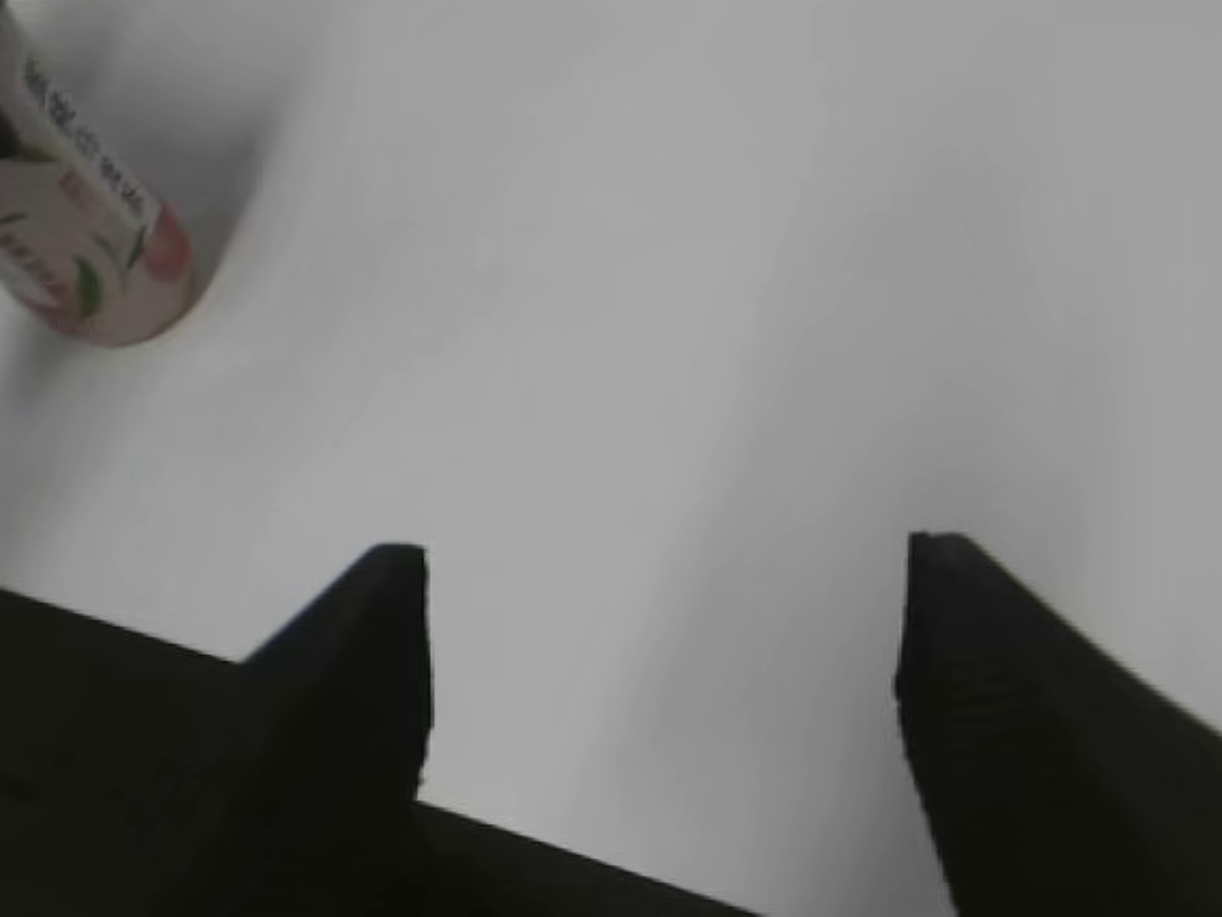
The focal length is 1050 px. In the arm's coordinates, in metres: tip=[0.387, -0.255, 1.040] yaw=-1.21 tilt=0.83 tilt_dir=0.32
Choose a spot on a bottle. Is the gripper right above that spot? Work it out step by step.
Bottle: pixel (89, 248)
Going straight down, the gripper lands at: (623, 774)
Offset right in the image ≈ -0.187 m
Offset up in the image ≈ 0.174 m
Image right, in the arm's axes = (cos(yaw), sin(yaw)) = (cos(-1.21), sin(-1.21)) = (0.353, -0.936)
Image up, in the arm's axes = (-sin(yaw), cos(yaw)) = (0.936, 0.353)
Move = offset right × image right + offset up × image up = -0.187 × (0.353, -0.936) + 0.174 × (0.936, 0.353) = (0.097, 0.236) m
New position = tip + move = (0.387, -0.255) + (0.097, 0.236) = (0.484, -0.019) m
Distance to move = √(0.097² + 0.236²) = 0.255 m
Lined up (within 0.02 m)? 0.255 ≥ 0.02, so no
